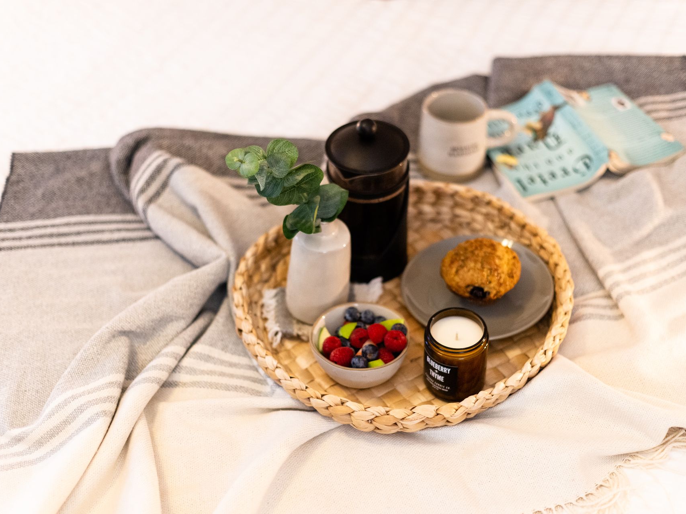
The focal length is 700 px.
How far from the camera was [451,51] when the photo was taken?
1392 millimetres

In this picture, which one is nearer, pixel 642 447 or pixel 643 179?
pixel 642 447

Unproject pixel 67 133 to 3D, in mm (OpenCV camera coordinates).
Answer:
(-472, -212, 1203)

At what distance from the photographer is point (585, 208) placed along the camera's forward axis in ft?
3.38

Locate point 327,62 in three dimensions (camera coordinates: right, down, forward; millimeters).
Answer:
(-30, -378, 1359)

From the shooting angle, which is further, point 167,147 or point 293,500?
point 167,147

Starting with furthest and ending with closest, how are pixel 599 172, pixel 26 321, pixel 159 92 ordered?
pixel 159 92, pixel 599 172, pixel 26 321

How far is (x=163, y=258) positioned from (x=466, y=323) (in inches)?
18.2

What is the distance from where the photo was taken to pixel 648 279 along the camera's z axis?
906 millimetres

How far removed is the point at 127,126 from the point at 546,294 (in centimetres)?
77

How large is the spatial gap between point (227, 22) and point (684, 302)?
1.05 m

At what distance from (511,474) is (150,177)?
0.66 meters

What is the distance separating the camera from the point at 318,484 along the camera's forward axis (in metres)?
0.72

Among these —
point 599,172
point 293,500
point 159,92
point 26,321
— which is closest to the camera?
point 293,500

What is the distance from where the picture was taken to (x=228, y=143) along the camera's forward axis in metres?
1.13

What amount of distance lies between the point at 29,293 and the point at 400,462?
0.54 m

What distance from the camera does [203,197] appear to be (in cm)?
100

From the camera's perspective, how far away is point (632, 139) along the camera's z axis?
1.12 meters

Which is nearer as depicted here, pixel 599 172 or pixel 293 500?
pixel 293 500

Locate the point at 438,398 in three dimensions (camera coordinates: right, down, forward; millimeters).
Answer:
(109, 161, 797)

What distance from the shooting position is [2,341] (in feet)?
2.82

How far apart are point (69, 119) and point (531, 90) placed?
31.9 inches

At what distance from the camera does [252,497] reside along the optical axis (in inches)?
27.0
